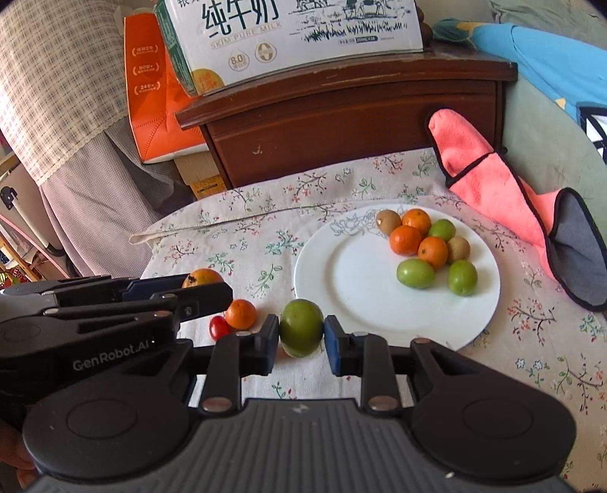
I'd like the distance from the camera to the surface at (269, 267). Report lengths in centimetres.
32.0 cm
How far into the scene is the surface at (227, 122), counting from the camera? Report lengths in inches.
14.1 in
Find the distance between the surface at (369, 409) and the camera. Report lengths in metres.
0.056 m
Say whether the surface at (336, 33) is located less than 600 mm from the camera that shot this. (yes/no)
Yes
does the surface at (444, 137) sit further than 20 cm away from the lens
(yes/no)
Yes
